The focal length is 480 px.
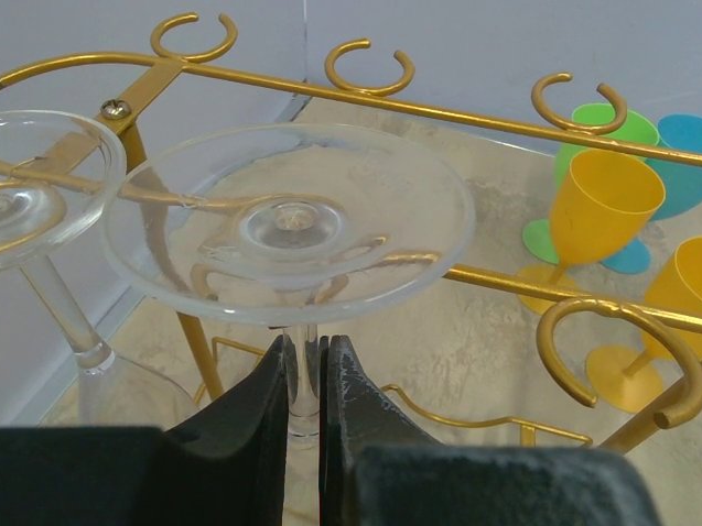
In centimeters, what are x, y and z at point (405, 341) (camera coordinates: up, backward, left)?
(-8.1, -48.8, -5.5)

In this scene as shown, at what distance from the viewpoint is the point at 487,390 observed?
1.506 feet

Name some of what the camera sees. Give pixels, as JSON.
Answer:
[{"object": "clear wine glass", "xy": [366, 208]}, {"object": "gold wine glass rack", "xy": [486, 122]}]

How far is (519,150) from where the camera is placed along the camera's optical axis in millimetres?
712

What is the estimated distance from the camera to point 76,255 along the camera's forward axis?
44.8 cm

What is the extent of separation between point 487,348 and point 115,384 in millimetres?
385

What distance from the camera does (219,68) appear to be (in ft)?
0.605

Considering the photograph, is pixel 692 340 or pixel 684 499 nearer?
pixel 692 340

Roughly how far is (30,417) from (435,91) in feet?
2.245

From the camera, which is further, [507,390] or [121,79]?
[507,390]

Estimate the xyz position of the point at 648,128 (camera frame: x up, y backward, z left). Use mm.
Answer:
(133, -469, -293)

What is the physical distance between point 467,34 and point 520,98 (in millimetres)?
124

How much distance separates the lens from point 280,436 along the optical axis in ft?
0.322

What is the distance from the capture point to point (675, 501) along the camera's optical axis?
40.2 centimetres

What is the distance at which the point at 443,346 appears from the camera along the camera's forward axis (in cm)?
48.7

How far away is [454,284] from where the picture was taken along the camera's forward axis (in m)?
0.541

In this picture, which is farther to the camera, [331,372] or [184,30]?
[184,30]

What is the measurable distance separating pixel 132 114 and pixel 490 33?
2.090ft
